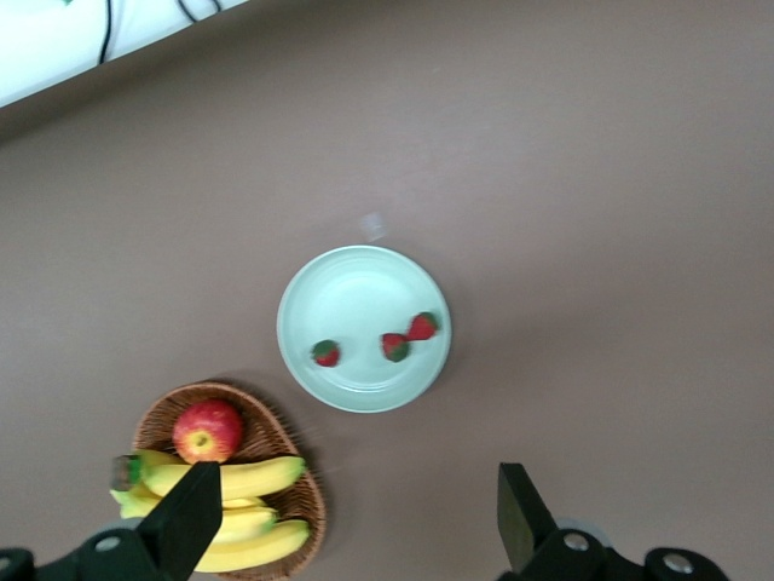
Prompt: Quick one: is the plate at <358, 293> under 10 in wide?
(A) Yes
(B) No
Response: A

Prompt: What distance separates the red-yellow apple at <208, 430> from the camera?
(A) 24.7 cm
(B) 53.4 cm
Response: B

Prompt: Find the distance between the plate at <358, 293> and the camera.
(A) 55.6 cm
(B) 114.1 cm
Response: A

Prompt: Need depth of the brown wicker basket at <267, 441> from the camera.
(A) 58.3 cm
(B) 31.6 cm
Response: A

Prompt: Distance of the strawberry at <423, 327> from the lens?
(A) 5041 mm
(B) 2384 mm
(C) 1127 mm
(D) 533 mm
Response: D

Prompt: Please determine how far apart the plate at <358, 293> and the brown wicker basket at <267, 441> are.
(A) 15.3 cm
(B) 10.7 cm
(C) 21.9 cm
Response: C

